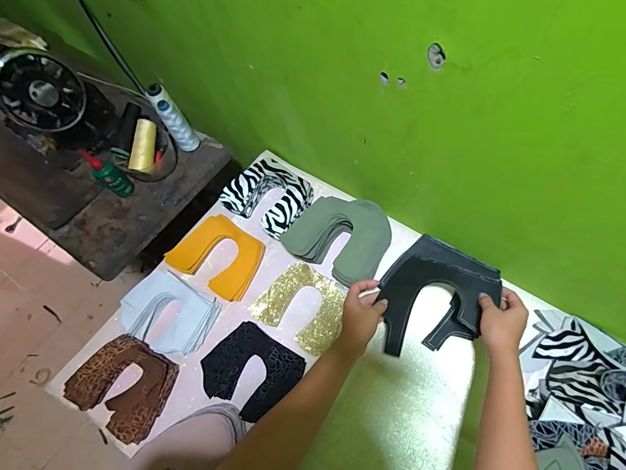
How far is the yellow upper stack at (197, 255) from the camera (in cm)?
62.0
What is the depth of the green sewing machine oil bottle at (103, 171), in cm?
66.3
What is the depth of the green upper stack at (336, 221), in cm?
59.8
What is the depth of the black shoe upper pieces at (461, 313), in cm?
54.5
